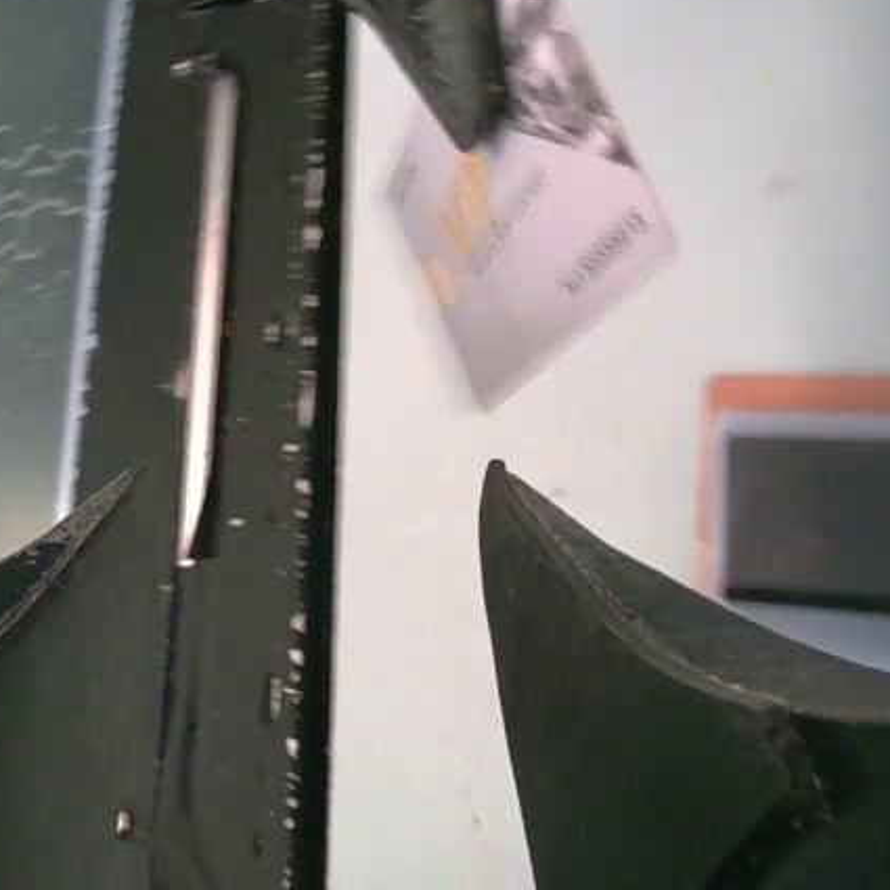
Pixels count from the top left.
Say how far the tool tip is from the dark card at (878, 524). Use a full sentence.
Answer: The separation between the fingertips and the dark card at (878, 524) measures 0.209 meters.
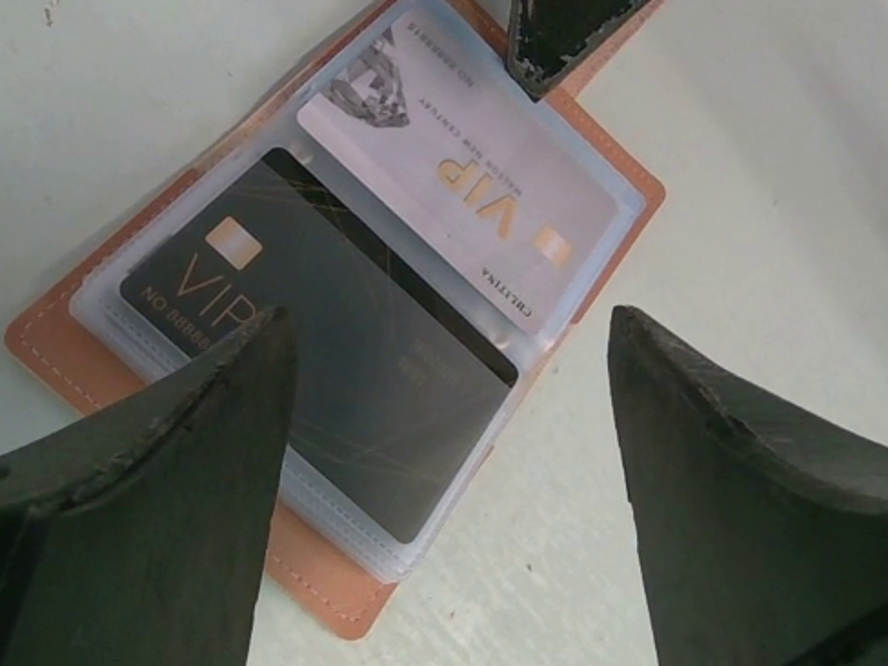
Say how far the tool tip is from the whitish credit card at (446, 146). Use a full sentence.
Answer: The separation between the fingertips and the whitish credit card at (446, 146) measures 0.077 meters.
